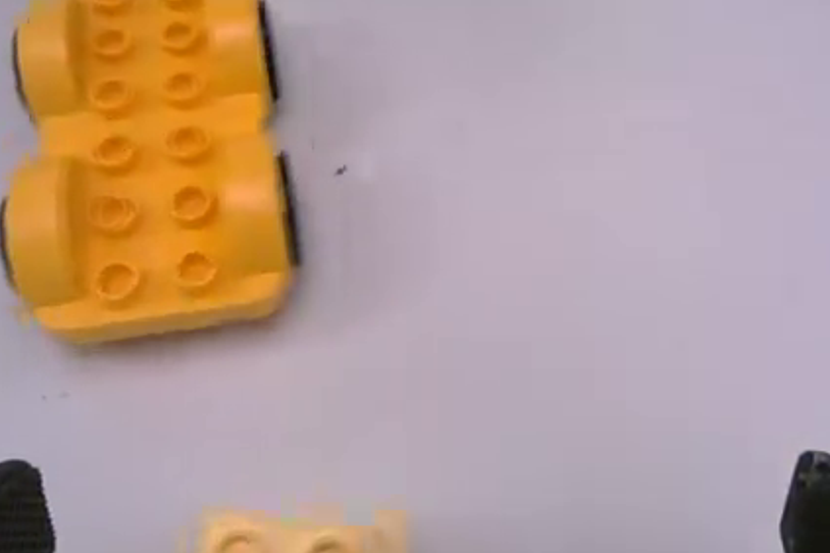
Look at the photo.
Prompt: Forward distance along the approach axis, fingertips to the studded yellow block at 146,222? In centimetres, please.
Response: 7.8 cm

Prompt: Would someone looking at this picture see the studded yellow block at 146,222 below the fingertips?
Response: No

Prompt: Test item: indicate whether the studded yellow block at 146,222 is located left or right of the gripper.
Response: Left

